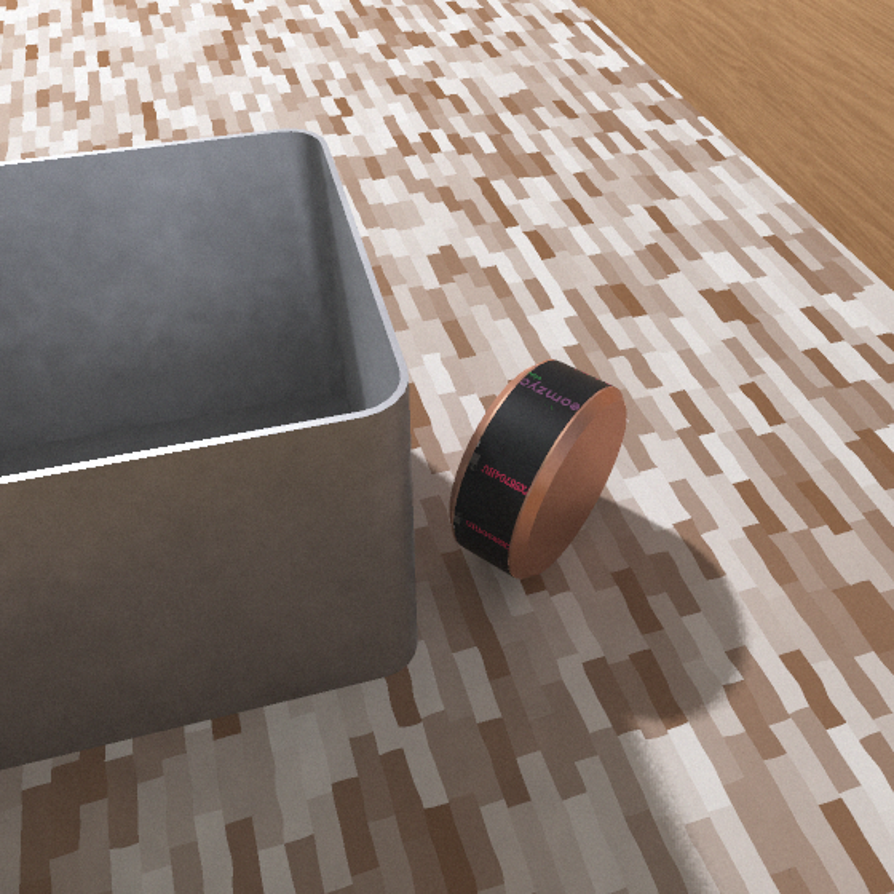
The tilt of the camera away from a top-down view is 43°.
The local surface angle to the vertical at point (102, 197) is 0°.
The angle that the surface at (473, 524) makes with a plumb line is 6°.
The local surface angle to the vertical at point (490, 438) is 53°.
